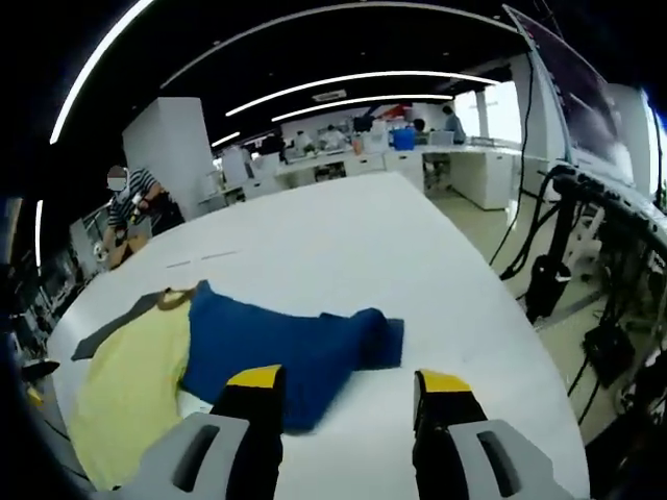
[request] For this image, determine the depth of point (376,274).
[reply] Approximately 29.4 cm.
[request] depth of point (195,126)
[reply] Around 230.2 cm.
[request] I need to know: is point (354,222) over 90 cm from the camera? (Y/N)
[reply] N.
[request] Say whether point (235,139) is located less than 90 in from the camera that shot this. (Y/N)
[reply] N.
